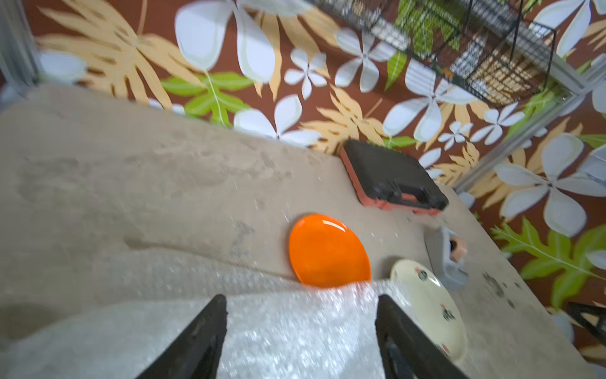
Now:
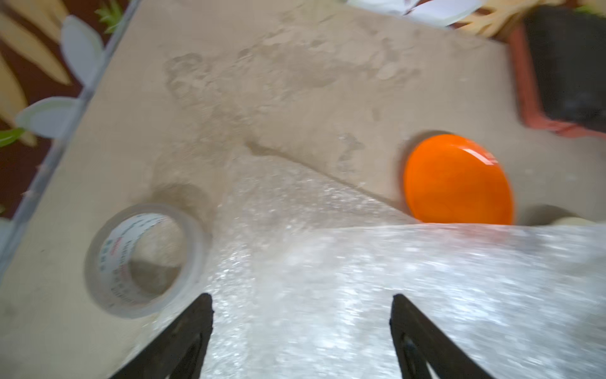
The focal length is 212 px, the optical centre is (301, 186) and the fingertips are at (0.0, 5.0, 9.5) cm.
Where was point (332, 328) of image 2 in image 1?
out of view
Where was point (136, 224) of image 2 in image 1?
out of view
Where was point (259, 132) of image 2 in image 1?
[144, 229]
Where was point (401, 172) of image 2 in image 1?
[287, 248]
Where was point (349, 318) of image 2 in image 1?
out of view
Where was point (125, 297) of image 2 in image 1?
out of view
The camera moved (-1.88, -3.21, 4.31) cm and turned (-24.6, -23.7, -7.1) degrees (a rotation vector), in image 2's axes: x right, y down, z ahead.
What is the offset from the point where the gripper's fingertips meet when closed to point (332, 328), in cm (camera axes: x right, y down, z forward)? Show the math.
In image 1: out of view, so can't triangulate
Depth by eye ≈ 23.3 cm
Right of the camera ≈ 3.5 cm
Down from the camera ≈ 14.6 cm
From the fingertips = (right, down, depth) - fingertips = (3.5, 14.6, 23.3) - (0.0, 5.0, 9.5) = (3.5, 9.6, 13.8) cm
Is that point where the fingertips would close? no
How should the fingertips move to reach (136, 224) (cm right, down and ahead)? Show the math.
In image 1: out of view, so can't triangulate
Depth by eye ≈ 21.5 cm
Right of the camera ≈ -16.7 cm
Down from the camera ≈ 3.6 cm
From the fingertips = (right, down, depth) - fingertips = (-16.7, 3.6, 21.5) - (0.0, 5.0, 9.5) = (-16.7, -1.4, 12.0) cm
Is that point where the fingertips would close? no
